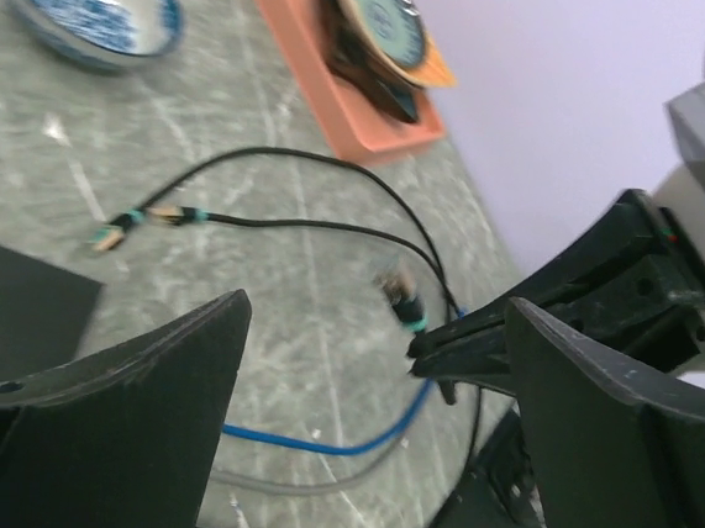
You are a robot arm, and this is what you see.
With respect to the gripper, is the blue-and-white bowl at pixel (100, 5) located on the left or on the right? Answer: Left.
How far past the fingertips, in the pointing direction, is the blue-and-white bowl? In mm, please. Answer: About 305 mm.
